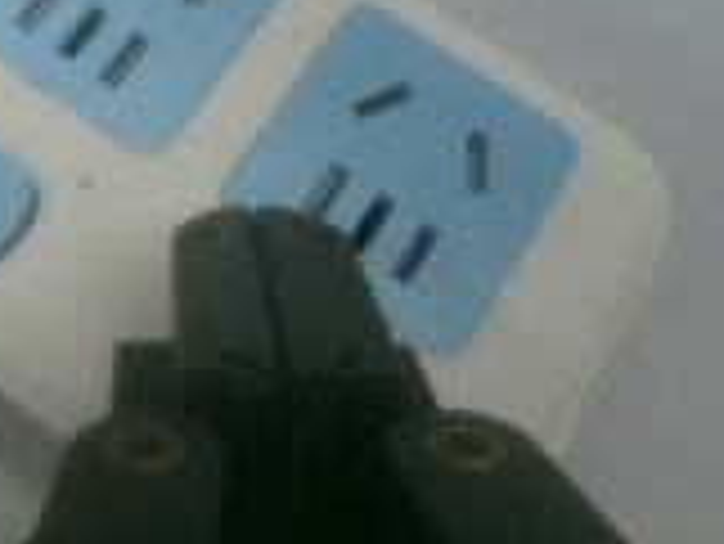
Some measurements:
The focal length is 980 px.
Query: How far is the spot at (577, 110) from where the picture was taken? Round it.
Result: 5 inches
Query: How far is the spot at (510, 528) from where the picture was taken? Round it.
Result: 3 inches
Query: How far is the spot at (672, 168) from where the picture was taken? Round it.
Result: 6 inches
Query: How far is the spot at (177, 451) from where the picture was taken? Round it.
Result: 3 inches
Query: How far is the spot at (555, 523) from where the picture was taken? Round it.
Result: 3 inches
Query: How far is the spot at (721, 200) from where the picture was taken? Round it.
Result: 7 inches
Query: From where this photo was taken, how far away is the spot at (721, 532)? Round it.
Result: 6 inches
